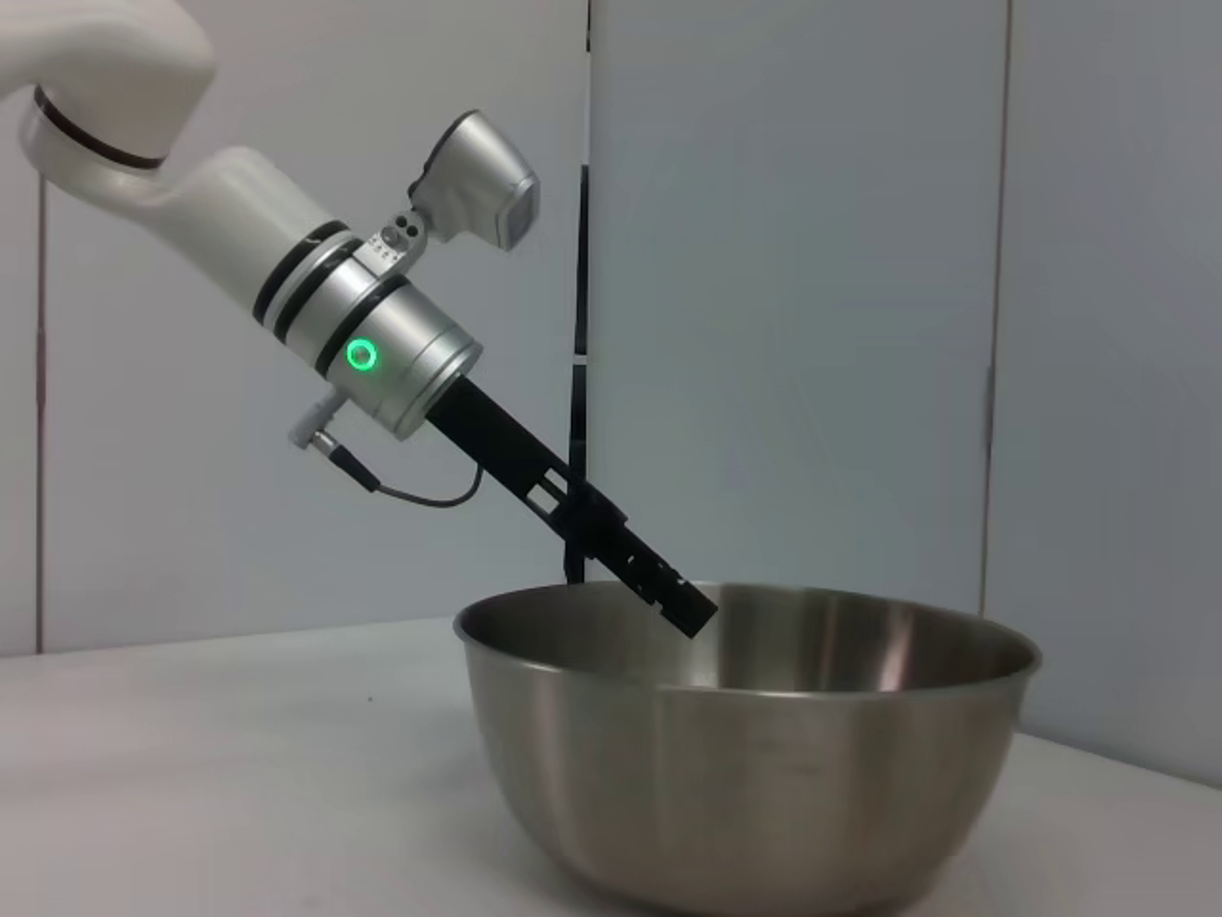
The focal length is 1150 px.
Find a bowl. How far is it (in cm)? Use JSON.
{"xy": [795, 763], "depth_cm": 36.8}
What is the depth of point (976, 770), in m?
0.395
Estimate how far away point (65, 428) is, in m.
0.808
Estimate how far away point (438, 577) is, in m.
0.976
